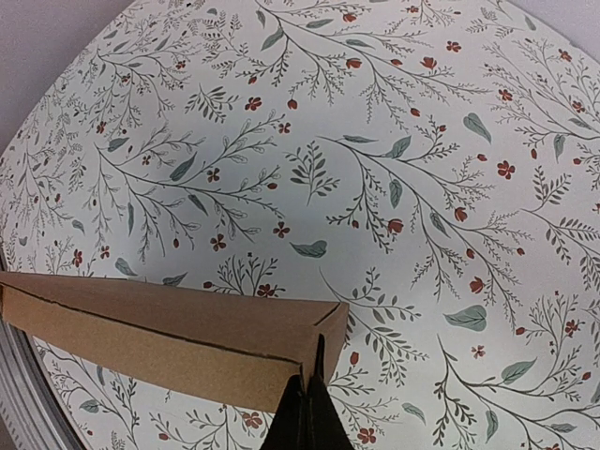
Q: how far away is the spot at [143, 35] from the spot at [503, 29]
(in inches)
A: 18.6
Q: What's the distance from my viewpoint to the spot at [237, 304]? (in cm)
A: 18.7
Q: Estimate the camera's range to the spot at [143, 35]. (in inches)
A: 14.6
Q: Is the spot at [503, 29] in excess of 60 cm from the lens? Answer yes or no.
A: No.
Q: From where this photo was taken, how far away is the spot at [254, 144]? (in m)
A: 0.277
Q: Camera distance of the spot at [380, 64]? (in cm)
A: 27.6
